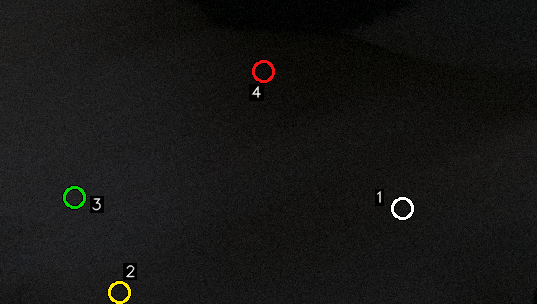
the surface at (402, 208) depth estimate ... 0.112 metres
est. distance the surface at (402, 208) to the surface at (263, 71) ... 0.041 metres
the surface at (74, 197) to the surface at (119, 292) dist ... 0.021 metres
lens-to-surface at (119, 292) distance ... 0.097 metres
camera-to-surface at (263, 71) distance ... 0.125 metres
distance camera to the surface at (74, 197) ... 0.105 metres
